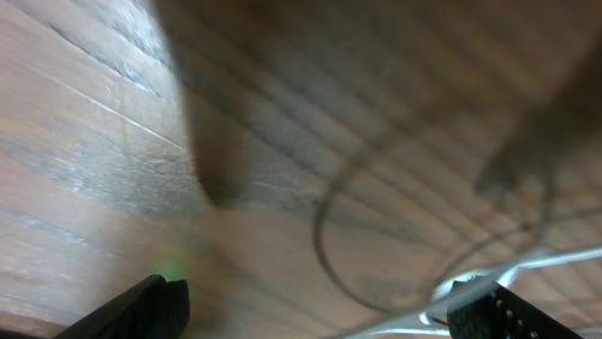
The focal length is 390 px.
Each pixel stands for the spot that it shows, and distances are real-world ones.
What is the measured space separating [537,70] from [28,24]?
0.322 feet

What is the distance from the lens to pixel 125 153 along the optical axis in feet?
0.325

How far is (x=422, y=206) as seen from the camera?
0.109 m

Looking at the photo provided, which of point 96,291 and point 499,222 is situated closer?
point 499,222

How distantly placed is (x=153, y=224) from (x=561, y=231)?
12.5cm

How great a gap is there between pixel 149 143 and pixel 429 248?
0.089 meters

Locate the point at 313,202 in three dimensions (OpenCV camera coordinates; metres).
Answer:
(0.003, 0.009, 0.110)

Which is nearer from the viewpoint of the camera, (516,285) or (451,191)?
(451,191)

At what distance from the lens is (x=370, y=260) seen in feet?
0.435

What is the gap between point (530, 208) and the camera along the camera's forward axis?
107 mm

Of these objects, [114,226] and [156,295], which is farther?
[114,226]

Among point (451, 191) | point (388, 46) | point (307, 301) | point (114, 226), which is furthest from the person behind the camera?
point (307, 301)

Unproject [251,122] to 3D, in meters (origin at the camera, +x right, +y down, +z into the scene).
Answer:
(-0.011, -0.011, 0.089)

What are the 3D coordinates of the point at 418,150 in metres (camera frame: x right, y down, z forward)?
(0.029, -0.005, 0.093)

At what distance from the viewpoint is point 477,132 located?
0.088 meters

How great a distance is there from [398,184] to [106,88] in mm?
73

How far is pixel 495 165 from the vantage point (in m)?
0.095

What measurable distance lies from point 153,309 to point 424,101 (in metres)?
0.075

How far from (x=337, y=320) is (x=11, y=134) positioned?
137 mm

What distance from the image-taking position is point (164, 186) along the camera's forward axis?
108 millimetres

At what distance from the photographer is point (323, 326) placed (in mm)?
180

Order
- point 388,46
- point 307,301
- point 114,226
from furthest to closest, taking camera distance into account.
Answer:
point 307,301
point 114,226
point 388,46

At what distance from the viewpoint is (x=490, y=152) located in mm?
92
